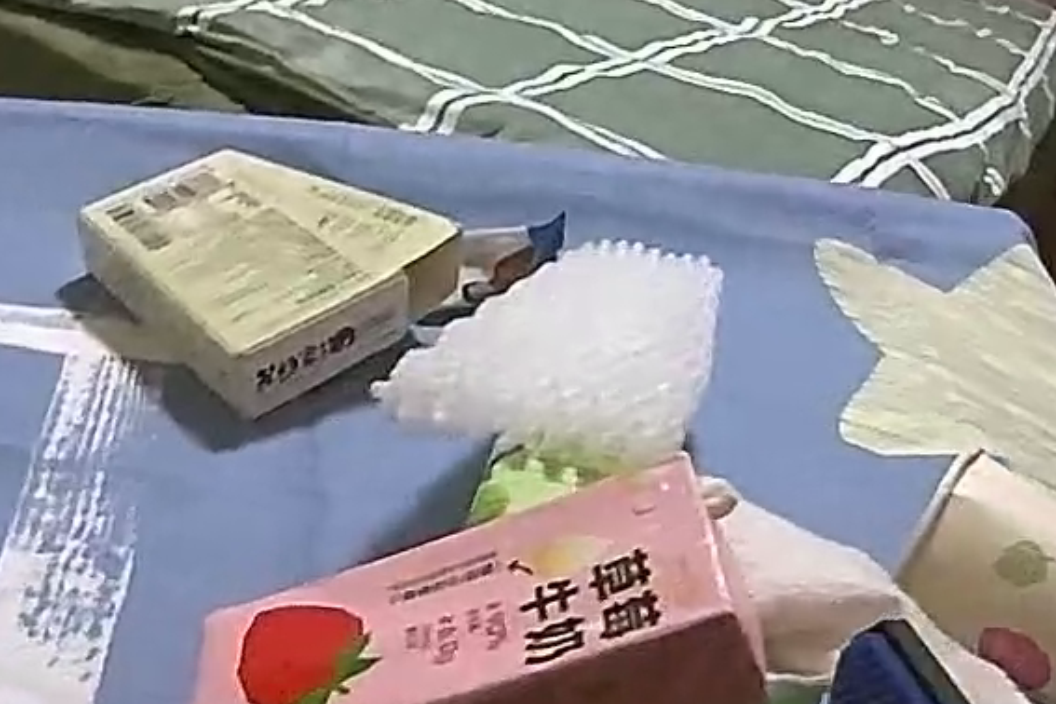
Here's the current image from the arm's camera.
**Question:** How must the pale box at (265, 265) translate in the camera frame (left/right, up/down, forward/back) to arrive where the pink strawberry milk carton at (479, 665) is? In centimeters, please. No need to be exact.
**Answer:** right 6, then down 9, then back 19

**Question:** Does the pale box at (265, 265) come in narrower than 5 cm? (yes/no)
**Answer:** no

